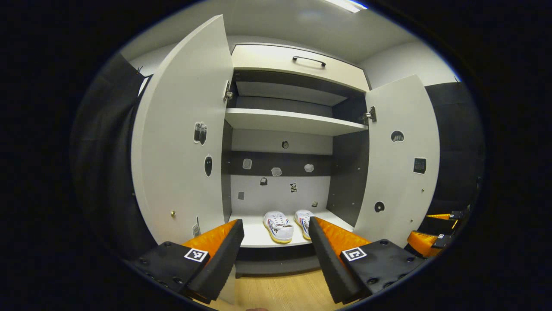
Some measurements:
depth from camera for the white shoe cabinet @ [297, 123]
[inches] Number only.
18.5
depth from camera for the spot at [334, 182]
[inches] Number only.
25.3
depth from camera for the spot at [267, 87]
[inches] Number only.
19.8
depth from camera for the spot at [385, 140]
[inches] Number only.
12.7
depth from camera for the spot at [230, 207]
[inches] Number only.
22.6
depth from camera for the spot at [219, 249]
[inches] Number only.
3.1
